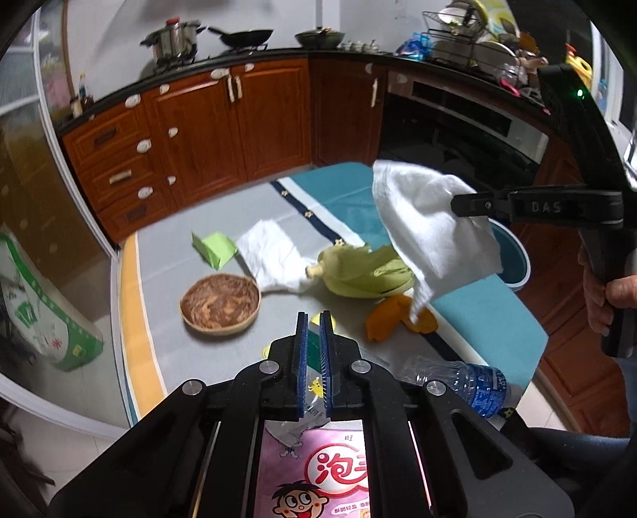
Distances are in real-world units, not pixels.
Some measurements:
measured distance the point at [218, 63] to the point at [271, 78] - 27.6 centimetres.
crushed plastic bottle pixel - [458, 379]
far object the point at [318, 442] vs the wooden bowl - The wooden bowl.
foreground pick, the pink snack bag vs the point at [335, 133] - The pink snack bag.
